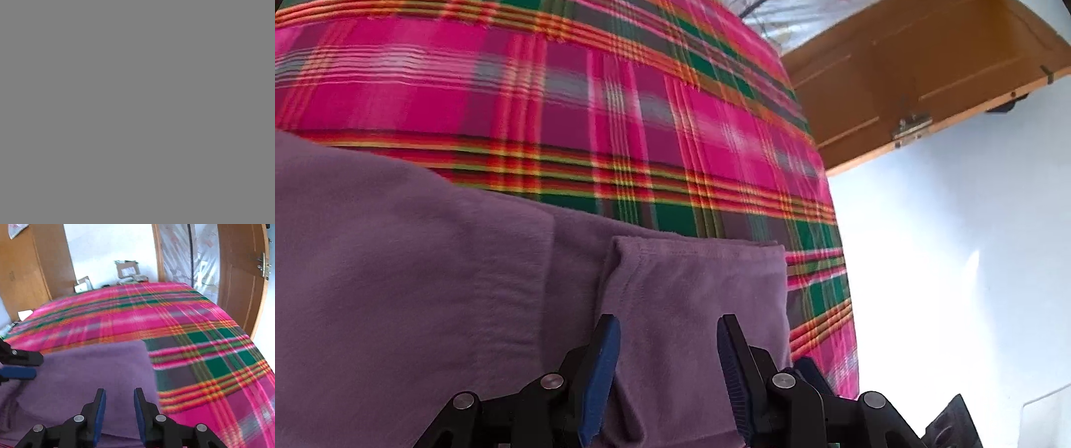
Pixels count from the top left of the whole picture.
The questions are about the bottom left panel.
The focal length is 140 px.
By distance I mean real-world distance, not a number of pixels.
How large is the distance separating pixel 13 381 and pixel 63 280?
4.589 ft

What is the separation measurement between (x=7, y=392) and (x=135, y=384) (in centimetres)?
19.4

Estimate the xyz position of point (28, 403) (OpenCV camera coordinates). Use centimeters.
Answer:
(-14.1, 8.3, 12.0)

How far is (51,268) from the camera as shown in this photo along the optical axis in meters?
1.005

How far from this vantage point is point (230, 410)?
0.121m

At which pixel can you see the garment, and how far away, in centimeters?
(88,369), 16.3 centimeters

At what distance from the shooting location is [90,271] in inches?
55.85

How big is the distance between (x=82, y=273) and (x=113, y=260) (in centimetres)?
41.6

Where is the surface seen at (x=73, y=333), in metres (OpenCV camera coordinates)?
(-0.147, -0.010, 0.293)

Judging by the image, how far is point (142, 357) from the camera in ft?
0.593

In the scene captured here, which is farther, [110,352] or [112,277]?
[112,277]

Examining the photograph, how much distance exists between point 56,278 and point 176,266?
1.381 m

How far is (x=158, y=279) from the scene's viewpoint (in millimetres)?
1415

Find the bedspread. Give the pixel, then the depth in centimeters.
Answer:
(210, 355), 20.1 centimeters

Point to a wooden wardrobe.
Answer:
(21, 266)

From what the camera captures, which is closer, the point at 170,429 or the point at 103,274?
the point at 170,429

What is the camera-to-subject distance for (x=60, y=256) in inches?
43.77

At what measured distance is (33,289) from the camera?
3.173ft

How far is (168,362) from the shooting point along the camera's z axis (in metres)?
0.197

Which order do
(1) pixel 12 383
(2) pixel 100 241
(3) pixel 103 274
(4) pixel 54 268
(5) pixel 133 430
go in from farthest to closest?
(3) pixel 103 274 > (2) pixel 100 241 > (4) pixel 54 268 > (1) pixel 12 383 > (5) pixel 133 430
